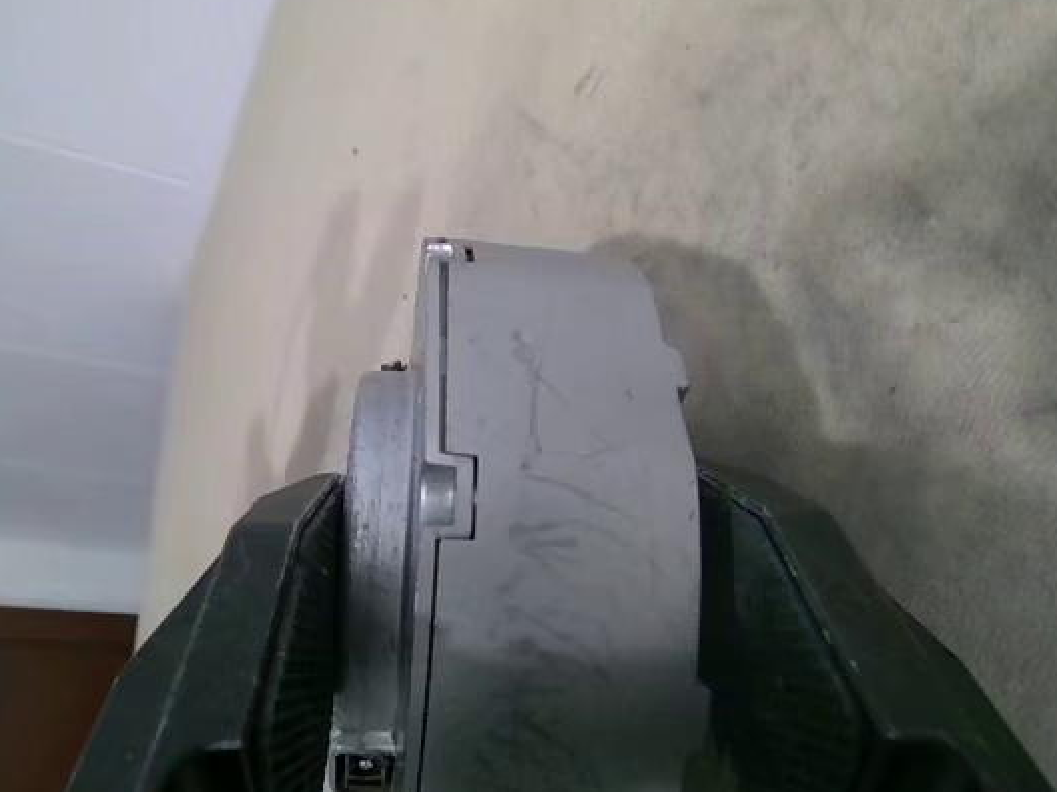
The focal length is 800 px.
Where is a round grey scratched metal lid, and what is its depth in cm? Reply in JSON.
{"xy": [522, 704], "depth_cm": 7.4}
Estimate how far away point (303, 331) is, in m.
0.329
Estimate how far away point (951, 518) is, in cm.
7.4
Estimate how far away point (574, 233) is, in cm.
14.2
